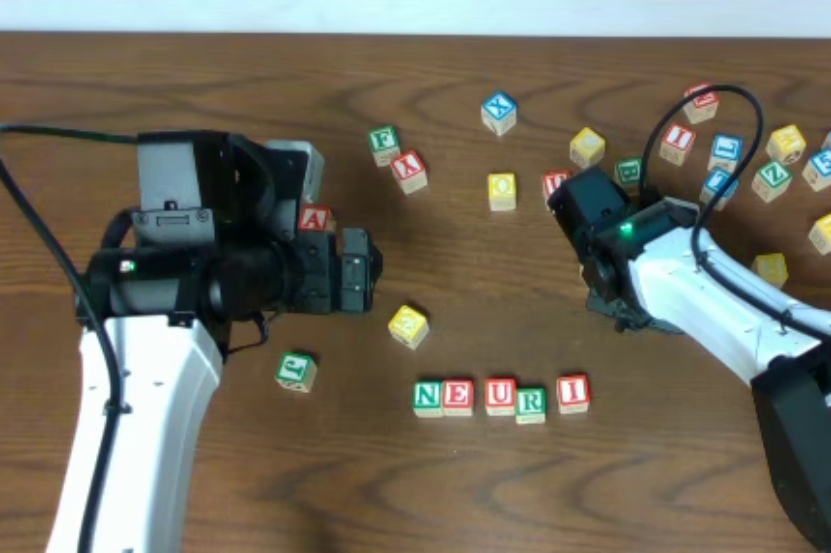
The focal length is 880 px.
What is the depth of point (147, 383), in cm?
46.7
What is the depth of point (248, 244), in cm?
62.5
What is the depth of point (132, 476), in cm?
43.8
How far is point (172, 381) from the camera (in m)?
0.472
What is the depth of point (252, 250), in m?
0.622
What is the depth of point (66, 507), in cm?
43.0
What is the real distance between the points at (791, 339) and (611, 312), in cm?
34.0
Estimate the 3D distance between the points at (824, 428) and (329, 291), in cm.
37.5
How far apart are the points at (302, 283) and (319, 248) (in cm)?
3.1
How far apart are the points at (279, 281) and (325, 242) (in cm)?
4.7
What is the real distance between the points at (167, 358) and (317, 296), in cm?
20.7
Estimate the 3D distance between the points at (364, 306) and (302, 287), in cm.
4.9
